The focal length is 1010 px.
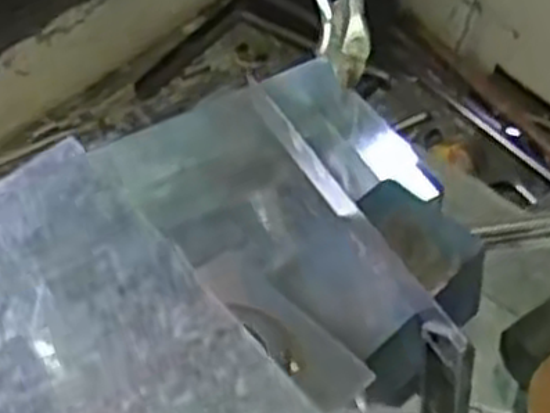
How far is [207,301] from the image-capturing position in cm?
60.6

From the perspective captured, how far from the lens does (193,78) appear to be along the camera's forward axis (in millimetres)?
1853

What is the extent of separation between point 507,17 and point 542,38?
6.6 cm

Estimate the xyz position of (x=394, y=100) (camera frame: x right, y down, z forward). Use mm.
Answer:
(208, -184, 1766)

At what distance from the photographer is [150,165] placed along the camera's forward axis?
1.032 meters

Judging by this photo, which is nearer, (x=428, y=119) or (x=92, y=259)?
(x=92, y=259)

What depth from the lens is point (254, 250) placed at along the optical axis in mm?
920

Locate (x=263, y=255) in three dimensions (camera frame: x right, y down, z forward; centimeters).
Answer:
(-1.0, 4.4, 91.0)

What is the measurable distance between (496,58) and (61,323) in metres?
1.220

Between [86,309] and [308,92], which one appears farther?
[308,92]

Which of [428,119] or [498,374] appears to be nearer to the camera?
[498,374]

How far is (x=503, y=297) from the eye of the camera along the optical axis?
91.0 centimetres

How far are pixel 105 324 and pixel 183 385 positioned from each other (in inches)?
2.52

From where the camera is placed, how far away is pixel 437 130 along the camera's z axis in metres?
1.720

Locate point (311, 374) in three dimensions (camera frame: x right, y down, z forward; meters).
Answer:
(0.024, 0.114, 0.679)

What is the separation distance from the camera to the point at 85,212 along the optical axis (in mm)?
650

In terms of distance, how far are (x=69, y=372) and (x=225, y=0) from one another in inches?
52.37

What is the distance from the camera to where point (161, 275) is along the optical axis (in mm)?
619

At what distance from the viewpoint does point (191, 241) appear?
95.2cm

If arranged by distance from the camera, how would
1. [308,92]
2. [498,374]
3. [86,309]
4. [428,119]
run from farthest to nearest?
[428,119]
[308,92]
[498,374]
[86,309]

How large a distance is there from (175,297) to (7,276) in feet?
0.352

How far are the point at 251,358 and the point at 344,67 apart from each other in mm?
425

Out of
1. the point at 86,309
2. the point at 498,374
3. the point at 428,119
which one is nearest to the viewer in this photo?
the point at 86,309
